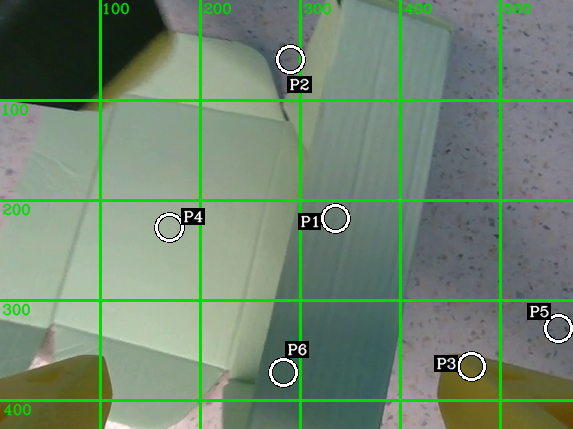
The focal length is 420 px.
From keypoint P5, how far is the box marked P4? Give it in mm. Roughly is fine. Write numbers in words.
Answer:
Two hundred eleven millimetres
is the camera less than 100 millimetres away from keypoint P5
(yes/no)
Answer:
No
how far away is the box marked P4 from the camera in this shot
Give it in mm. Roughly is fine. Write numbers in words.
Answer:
Two hundred thirty-three millimetres
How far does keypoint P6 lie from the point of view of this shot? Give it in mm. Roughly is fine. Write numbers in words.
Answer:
One hundred fifteen millimetres
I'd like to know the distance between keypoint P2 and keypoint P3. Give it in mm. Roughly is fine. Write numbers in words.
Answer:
Two hundred eight millimetres
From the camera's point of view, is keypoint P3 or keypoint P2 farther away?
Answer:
Keypoint P2
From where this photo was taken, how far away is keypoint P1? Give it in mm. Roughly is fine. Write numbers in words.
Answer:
One hundred twenty-three millimetres
